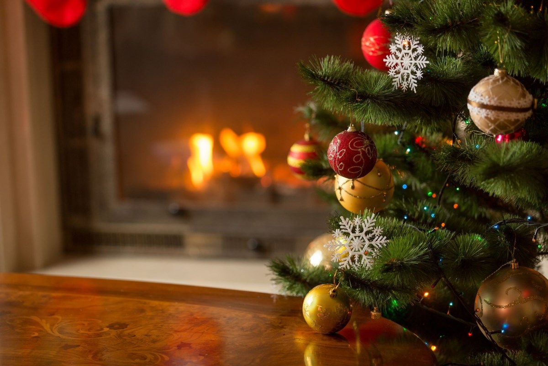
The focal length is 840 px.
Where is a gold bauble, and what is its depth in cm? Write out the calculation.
Position in the image: (499, 104)
Endpoints: (468, 104), (532, 103)
Size in the image = sqrt((532 - 468)^2 + (104 - 103)^2) = 64 px
Physical size: about 7.1 cm
Distance from the camera = focal length * physical size / size in the image = 840 * 7.1 / 64 = 93.2 cm
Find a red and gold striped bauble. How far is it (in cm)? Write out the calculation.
Position in the image: (302, 156)
Endpoints: (293, 174), (310, 139)
Size in the image = sqrt((310 - 293)^2 + (174 - 139)^2) = 39 px
Physical size: about 6.3 cm
Distance from the camera = focal length * physical size / size in the image = 840 * 6.3 / 39 = 135.7 cm
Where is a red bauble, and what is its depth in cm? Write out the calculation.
Position in the image: (376, 44)
Endpoints: (375, 19), (378, 69)
Size in the image = sqrt((378 - 375)^2 + (69 - 19)^2) = 50 px
Physical size: about 7.0 cm
Distance from the camera = focal length * physical size / size in the image = 840 * 7.0 / 50 = 117.6 cm
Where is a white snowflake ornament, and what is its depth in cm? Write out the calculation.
Position in the image: (356, 242)
Endpoints: (333, 261), (376, 226)
Size in the image = sqrt((376 - 333)^2 + (261 - 226)^2) = 55 px
Physical size: about 6.8 cm
Distance from the camera = focal length * physical size / size in the image = 840 * 6.8 / 55 = 103.9 cm
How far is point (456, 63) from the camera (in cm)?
102.3
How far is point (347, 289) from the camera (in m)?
1.050
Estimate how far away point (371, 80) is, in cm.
102.7
